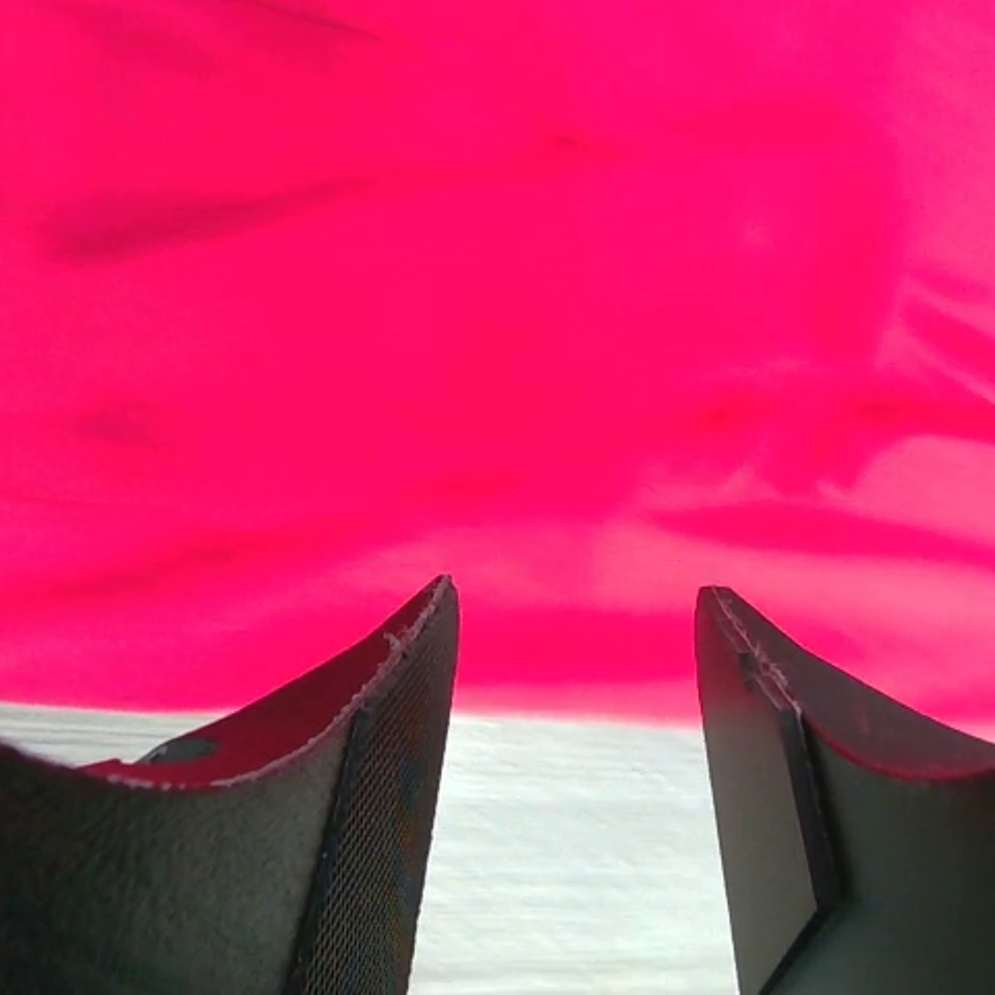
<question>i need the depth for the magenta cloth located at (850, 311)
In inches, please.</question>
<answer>8 in</answer>
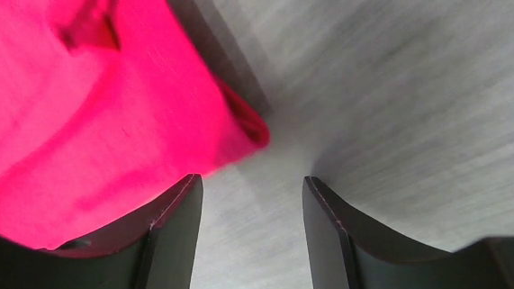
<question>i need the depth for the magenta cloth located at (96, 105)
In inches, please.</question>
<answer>8 in</answer>
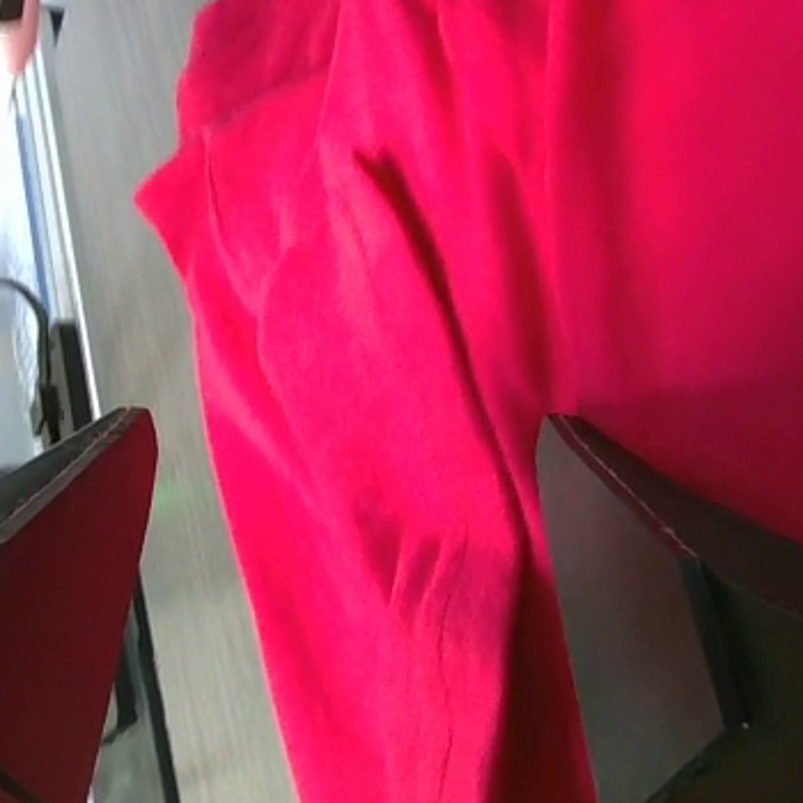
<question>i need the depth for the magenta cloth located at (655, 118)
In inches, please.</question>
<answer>5 in</answer>
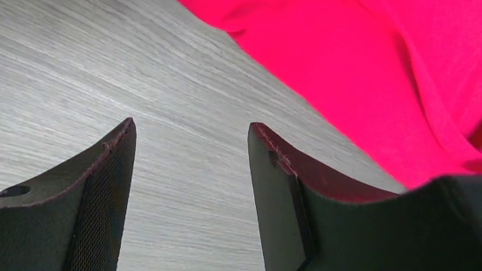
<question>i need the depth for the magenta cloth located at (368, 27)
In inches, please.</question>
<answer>11 in</answer>
